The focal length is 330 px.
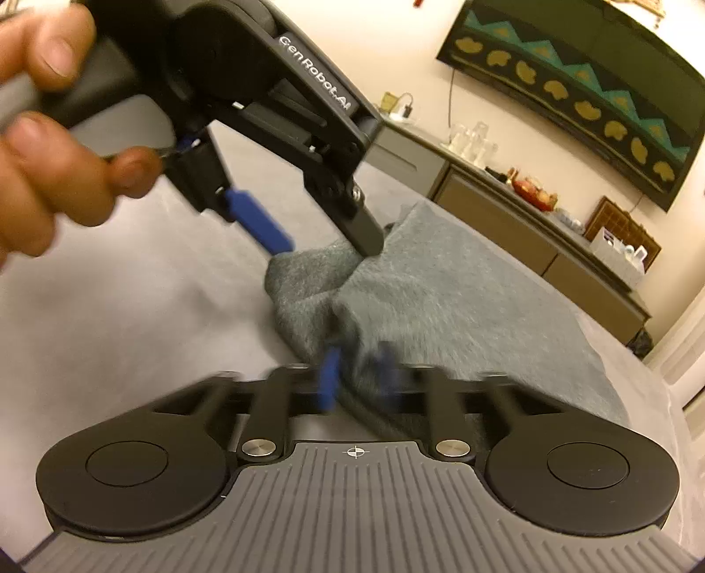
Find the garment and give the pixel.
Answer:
(463, 300)

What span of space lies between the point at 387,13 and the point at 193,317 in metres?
2.069

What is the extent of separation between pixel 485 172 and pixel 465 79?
22.71 inches

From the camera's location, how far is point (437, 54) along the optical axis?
4.454ft

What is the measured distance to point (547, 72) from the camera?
3.697 ft

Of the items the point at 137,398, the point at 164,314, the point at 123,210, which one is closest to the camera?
the point at 137,398

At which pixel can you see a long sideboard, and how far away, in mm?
(507,212), 1206 mm

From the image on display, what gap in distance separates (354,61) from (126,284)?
6.596ft

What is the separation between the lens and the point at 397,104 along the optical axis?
1638 millimetres

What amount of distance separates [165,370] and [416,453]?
0.160 meters

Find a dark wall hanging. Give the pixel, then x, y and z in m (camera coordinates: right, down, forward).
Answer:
(573, 88), at (1.004, -0.940, 1.094)

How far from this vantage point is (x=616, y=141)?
108.3cm

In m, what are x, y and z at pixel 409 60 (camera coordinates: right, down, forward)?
(0.278, -1.277, 1.511)

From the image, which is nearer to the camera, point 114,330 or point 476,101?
point 114,330

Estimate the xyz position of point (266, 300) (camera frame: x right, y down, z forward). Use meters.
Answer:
(-0.070, 0.009, 0.242)

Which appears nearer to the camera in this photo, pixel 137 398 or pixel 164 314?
pixel 137 398

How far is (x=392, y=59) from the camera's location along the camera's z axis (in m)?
1.553

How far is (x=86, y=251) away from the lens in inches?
7.62

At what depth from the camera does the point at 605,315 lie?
111.3 centimetres

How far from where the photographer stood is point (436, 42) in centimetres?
139.9
